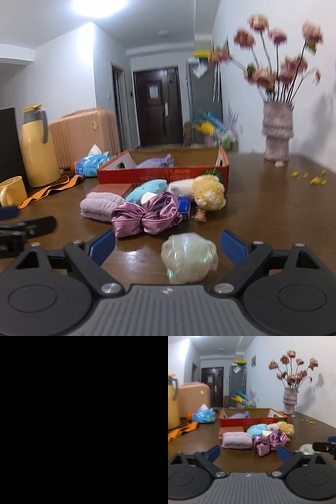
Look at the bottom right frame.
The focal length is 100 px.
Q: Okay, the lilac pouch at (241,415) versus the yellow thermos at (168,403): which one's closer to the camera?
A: The yellow thermos, by the look of it.
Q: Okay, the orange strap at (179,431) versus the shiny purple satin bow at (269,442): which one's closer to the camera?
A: The shiny purple satin bow, by the look of it.
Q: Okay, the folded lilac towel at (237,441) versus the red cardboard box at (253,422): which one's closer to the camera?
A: The folded lilac towel, by the look of it.
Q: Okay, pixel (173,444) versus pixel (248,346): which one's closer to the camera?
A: Pixel (173,444), by the look of it.
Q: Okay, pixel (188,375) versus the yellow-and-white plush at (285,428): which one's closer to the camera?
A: The yellow-and-white plush at (285,428), by the look of it.
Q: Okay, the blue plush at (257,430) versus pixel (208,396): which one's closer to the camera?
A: The blue plush at (257,430), by the look of it.
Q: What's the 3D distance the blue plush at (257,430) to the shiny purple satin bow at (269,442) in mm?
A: About 79mm, straight-line.
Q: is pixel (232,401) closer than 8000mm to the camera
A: Yes.
